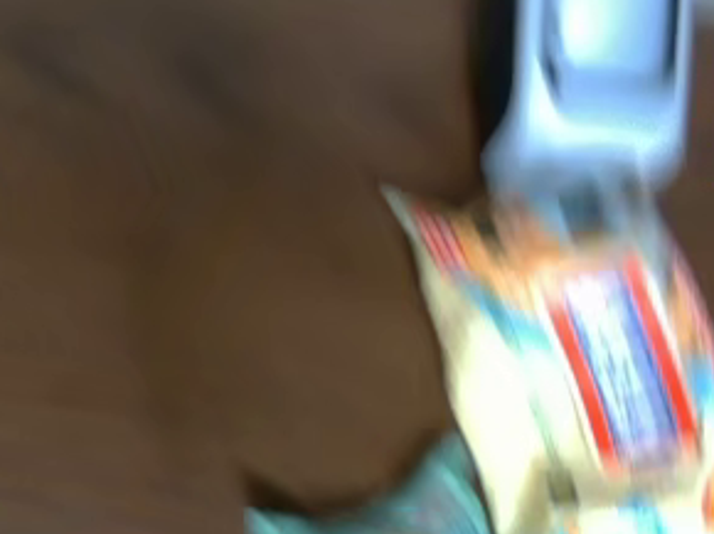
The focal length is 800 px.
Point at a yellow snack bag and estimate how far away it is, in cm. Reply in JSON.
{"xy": [597, 414], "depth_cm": 35.4}
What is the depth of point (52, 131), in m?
0.382
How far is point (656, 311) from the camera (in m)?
0.338
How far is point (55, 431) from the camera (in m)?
0.349
